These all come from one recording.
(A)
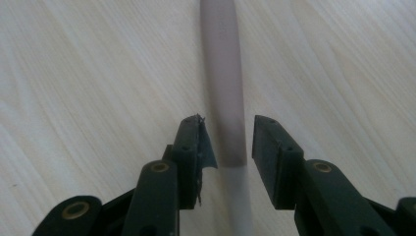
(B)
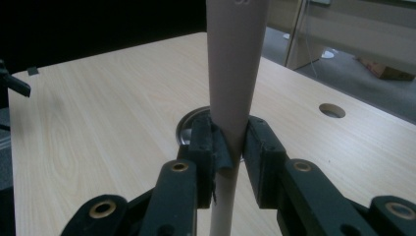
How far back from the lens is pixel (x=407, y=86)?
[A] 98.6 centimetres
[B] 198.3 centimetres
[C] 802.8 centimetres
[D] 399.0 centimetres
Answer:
[B] 198.3 centimetres
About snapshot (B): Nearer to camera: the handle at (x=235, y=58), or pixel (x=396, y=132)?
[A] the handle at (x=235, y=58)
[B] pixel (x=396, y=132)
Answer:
[A] the handle at (x=235, y=58)
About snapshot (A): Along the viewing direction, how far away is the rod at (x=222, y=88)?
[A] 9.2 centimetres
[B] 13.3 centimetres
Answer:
[B] 13.3 centimetres
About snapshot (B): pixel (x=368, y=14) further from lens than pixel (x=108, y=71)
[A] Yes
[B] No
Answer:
[A] Yes
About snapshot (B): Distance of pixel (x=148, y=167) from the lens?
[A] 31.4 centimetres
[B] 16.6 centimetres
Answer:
[A] 31.4 centimetres
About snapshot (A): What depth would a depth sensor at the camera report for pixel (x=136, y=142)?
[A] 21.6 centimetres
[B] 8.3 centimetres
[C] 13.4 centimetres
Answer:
[C] 13.4 centimetres
